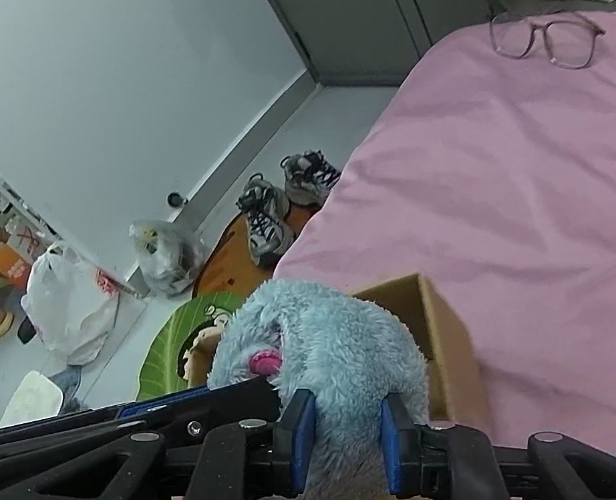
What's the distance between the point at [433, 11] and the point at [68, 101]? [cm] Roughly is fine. 97 cm or so.
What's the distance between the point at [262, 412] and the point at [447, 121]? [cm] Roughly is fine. 40 cm or so.
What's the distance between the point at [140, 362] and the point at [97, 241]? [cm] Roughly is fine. 36 cm or so.
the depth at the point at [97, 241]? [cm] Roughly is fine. Its depth is about 130 cm.
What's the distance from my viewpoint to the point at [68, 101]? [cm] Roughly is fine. The point at [68, 101] sits about 115 cm away.
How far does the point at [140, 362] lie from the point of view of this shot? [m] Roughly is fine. Maybe 1.22 m.
